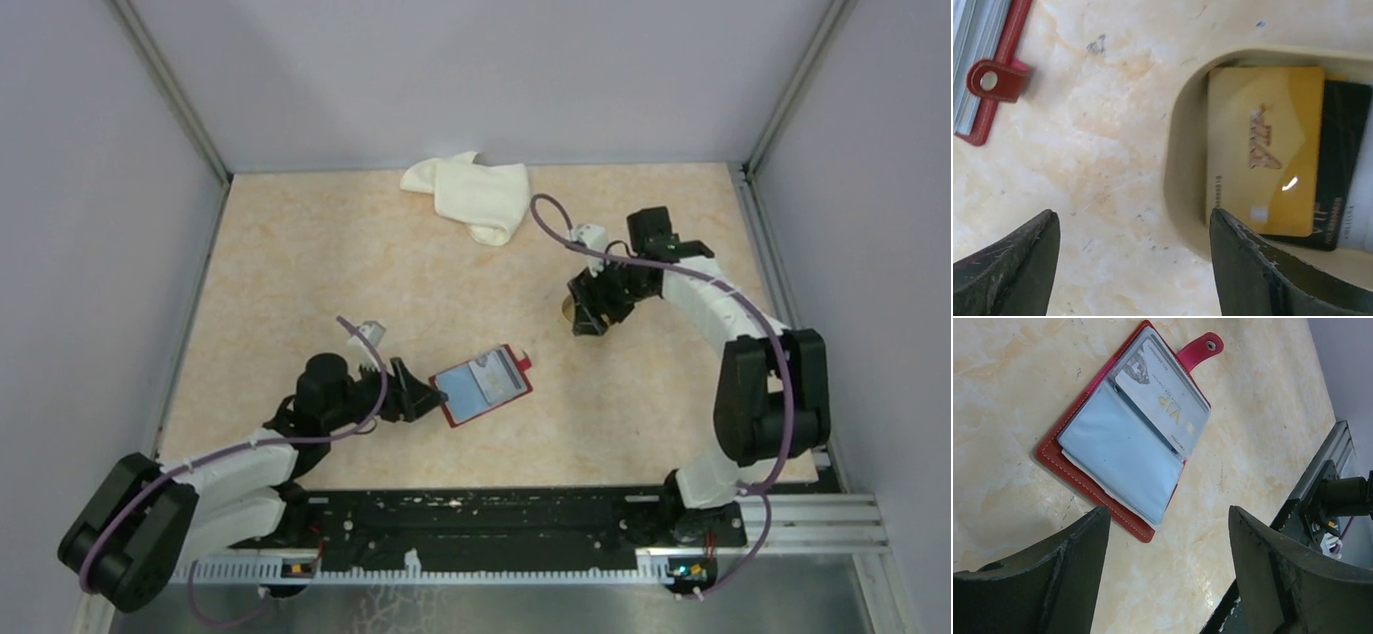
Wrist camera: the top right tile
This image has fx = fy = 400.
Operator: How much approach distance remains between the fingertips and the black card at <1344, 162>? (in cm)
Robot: 4.7 cm
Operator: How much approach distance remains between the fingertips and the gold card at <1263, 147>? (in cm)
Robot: 5.5 cm
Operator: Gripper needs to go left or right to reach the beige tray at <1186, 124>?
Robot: right
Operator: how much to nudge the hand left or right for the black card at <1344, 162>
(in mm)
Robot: 105 mm to the right
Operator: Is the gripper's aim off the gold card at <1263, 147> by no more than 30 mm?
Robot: no
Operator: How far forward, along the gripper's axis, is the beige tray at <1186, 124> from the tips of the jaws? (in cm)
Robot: 6.6 cm
